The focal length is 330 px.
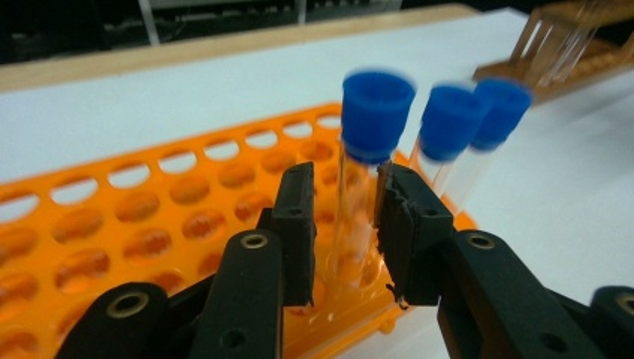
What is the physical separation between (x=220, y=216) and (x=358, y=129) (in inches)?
3.60

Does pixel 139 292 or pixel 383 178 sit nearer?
pixel 139 292

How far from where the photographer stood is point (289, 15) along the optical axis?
2122 mm

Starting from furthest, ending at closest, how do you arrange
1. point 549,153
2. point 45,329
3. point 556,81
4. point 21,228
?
point 556,81 → point 549,153 → point 21,228 → point 45,329

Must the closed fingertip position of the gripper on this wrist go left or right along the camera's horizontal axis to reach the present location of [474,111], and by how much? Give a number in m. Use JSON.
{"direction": "right", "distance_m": 0.032}

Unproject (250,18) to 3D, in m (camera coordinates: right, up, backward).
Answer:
(-0.419, 1.013, -2.027)

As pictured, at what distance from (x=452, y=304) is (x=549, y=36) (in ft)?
1.067

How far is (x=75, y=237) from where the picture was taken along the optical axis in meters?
0.130

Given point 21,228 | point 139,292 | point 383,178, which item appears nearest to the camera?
point 139,292

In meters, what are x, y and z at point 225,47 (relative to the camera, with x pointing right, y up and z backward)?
(-0.117, 0.169, -0.409)

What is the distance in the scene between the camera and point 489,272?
0.060 m

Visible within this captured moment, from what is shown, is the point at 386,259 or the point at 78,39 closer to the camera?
the point at 386,259

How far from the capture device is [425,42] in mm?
420

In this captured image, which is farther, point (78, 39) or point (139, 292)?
point (78, 39)

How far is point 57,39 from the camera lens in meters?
1.440

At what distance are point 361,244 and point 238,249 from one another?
4.1 centimetres

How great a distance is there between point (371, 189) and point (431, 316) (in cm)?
11.7

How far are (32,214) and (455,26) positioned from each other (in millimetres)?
527

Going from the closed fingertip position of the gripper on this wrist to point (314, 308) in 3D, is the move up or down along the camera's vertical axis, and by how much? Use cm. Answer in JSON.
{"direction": "down", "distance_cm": 3.9}

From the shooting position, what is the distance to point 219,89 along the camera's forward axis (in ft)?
0.991

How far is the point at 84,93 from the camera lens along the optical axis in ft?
0.916

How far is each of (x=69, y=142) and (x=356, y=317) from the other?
0.241 m

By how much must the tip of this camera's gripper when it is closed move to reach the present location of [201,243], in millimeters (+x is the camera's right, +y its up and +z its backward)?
(-56, -18, -17)

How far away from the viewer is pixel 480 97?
0.090 metres

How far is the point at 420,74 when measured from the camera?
1.169 feet

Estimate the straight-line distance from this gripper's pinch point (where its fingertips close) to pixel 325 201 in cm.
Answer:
3.6

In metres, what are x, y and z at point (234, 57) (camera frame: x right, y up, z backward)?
(-0.089, 0.132, -0.348)
